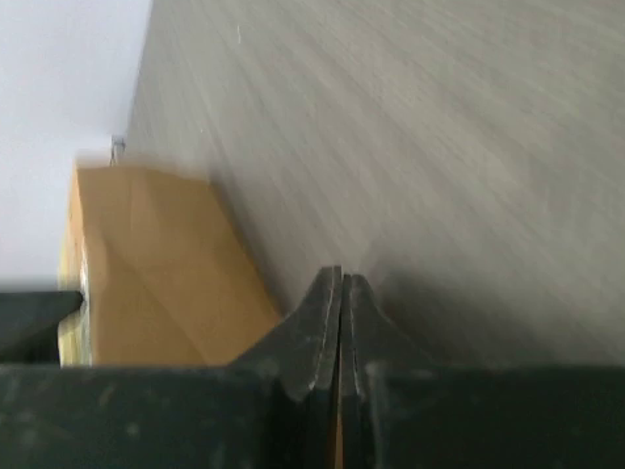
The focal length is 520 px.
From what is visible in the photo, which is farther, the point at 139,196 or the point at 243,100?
the point at 243,100

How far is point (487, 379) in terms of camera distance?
33 mm

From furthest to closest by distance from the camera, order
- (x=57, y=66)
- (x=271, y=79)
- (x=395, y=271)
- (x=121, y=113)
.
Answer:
1. (x=121, y=113)
2. (x=57, y=66)
3. (x=271, y=79)
4. (x=395, y=271)

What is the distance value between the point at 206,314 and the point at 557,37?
150 mm

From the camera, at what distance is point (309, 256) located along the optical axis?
7.66 inches

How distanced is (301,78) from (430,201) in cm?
9.9

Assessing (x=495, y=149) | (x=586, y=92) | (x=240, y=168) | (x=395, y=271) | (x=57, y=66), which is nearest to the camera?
(x=586, y=92)

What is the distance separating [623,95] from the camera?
0.090 metres

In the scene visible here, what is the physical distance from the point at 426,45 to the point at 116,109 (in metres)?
0.604

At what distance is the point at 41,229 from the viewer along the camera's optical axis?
0.748 metres

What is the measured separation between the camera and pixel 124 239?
210 millimetres

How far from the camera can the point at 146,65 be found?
1.740 ft

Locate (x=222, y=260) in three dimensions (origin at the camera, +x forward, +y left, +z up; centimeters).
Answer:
(23.3, 4.0, -1.2)

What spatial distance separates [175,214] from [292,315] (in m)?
0.153

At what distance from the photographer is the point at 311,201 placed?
19.5 cm

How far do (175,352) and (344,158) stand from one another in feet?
0.286

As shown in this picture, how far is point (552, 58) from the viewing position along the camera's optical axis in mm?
104

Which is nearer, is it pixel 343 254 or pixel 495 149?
pixel 495 149

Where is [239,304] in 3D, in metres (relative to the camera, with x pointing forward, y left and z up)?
(0.213, 0.029, -0.028)

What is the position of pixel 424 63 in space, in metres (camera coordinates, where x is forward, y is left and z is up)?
(0.140, -0.031, 0.048)

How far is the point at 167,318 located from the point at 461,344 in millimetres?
109

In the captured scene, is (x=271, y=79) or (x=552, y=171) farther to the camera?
(x=271, y=79)

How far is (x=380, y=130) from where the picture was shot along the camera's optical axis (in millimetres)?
158
